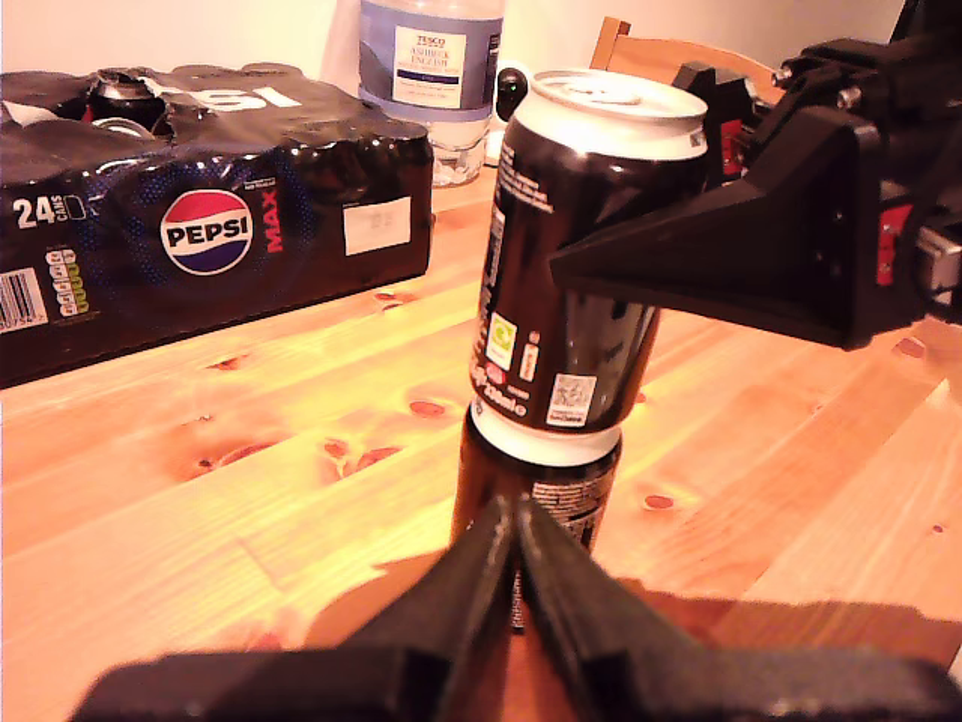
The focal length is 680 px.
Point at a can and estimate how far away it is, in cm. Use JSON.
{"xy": [603, 149], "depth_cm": 18.3}
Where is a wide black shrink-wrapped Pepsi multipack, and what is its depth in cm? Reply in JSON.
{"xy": [265, 194], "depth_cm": 45.7}
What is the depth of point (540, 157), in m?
0.191
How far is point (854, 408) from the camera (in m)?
0.495
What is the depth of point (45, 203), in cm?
37.2
